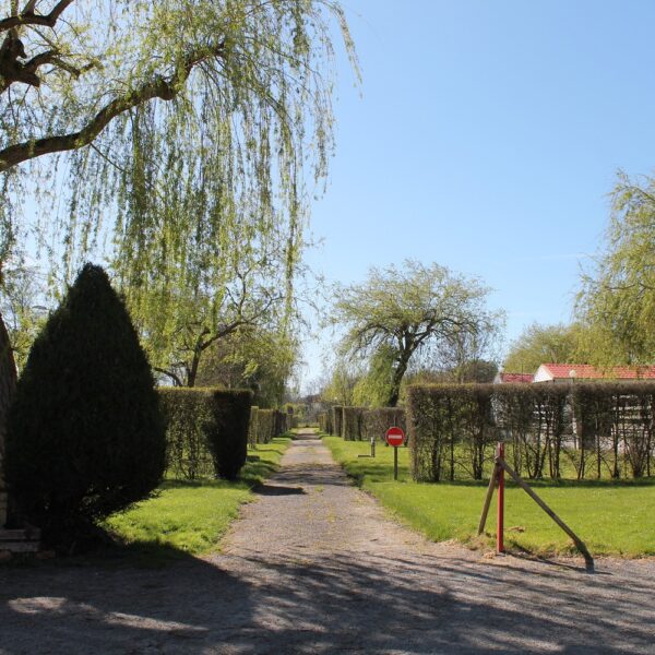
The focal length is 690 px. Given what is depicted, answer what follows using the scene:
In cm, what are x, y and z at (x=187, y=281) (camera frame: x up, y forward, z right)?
(54, 805, -163)

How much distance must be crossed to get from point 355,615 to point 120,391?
3.45 m

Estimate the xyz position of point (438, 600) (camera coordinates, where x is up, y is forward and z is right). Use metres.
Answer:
(-2.25, 5.71, 0.91)

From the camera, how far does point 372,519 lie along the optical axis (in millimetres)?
10711

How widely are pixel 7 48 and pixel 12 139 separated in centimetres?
101

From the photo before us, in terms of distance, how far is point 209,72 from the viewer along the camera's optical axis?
850 centimetres

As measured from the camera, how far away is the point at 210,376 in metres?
46.2

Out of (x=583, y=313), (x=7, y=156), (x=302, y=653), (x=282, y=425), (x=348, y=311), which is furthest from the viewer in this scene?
(x=282, y=425)

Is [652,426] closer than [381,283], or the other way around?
[652,426]

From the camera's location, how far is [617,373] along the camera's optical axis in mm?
23594

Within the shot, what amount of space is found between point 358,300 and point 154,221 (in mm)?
27690

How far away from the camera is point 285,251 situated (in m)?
8.65

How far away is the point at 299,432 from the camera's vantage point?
7325cm

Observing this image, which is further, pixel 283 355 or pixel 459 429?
pixel 283 355

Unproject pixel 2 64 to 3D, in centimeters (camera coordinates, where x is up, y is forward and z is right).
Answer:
(303, 800, -374)

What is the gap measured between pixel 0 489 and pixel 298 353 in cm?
2092

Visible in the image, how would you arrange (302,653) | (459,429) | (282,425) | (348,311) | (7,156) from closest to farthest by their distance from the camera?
(302,653), (7,156), (459,429), (348,311), (282,425)

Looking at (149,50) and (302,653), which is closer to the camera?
(302,653)

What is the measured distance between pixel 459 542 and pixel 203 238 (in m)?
4.70

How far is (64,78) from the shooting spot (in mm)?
9031

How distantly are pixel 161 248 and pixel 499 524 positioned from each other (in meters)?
4.91

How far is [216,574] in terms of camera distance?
6738 mm

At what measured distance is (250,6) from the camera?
8.65 m
